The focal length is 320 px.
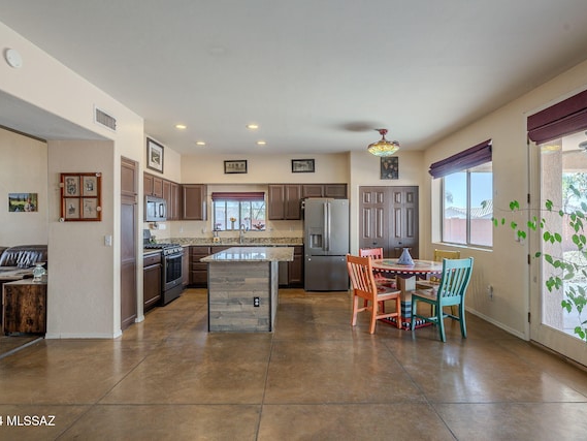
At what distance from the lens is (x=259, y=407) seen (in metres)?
2.22

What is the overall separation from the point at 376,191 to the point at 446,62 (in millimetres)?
3541

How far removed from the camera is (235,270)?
373cm

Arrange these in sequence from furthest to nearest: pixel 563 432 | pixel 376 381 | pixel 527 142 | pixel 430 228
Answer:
1. pixel 430 228
2. pixel 527 142
3. pixel 376 381
4. pixel 563 432

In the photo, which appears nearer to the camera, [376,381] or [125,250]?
[376,381]

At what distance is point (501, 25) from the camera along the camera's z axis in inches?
87.8

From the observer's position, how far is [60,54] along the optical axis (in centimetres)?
265

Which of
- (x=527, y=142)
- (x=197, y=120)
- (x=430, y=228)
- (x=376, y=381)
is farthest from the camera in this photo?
(x=430, y=228)

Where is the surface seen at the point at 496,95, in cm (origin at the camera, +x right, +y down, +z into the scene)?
(222, -136, 349)

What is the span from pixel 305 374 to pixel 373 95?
2.87 m

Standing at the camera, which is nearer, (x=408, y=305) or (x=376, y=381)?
(x=376, y=381)

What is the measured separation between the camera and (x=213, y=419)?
6.84 ft

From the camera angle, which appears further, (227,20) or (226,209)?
(226,209)

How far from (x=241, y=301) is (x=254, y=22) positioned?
9.12 ft

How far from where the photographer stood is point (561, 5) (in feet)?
6.67

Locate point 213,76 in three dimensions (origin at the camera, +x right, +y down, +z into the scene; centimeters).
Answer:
(-76, -136, 304)

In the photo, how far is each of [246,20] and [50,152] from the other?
281 centimetres

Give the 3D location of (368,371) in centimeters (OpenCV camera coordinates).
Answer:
(65, 129, 275)

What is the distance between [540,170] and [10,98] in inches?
186

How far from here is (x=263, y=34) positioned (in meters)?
2.36

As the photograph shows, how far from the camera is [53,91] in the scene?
2.73 metres

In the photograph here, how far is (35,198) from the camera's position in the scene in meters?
5.68

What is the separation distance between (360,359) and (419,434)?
1.06 meters
